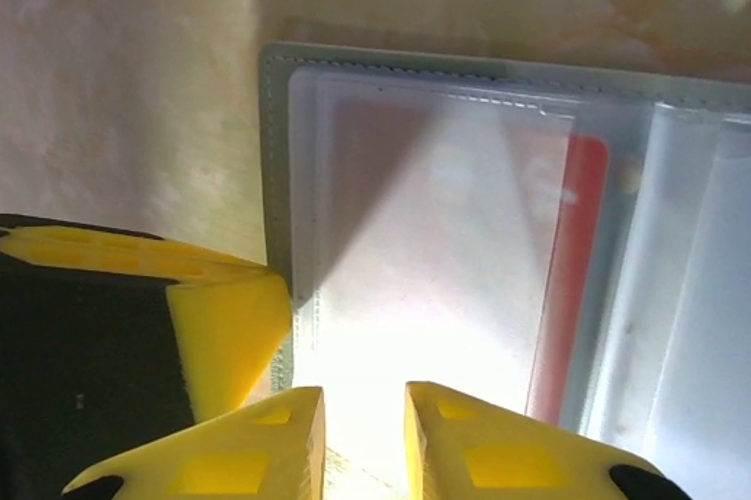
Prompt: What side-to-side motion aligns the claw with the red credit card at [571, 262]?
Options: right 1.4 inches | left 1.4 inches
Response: right 1.4 inches

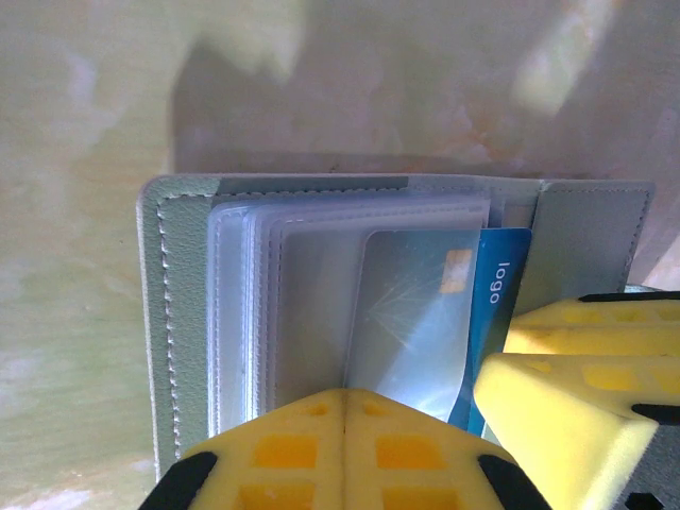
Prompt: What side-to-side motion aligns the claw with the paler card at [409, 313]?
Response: right 0.6 inches

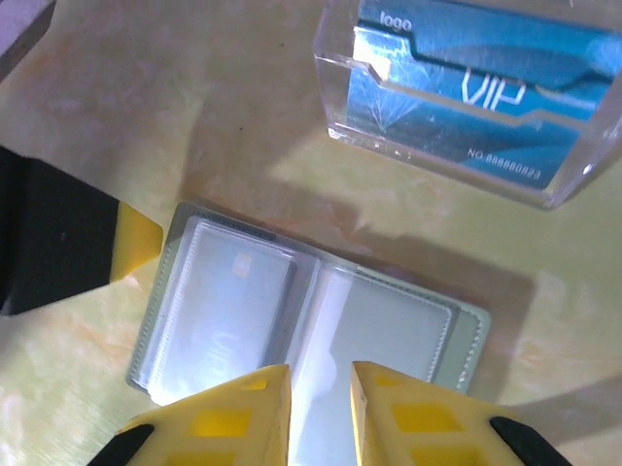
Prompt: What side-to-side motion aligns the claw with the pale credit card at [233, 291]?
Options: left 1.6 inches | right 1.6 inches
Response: left 1.6 inches

